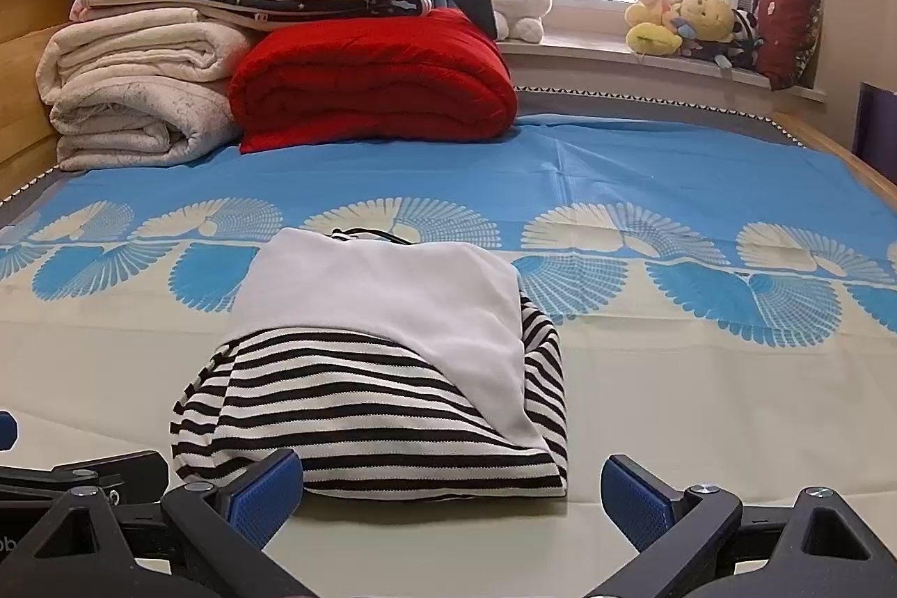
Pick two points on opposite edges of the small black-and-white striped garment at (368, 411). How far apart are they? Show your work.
Physical size ~ 11.3 cm
Edge pixels: (367, 334), (370, 498)
Size in the image = sqrt((370 - 367)**2 + (498 - 334)**2) = 164 px
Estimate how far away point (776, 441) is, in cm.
36.7
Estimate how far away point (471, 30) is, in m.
0.96
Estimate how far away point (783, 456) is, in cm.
35.4
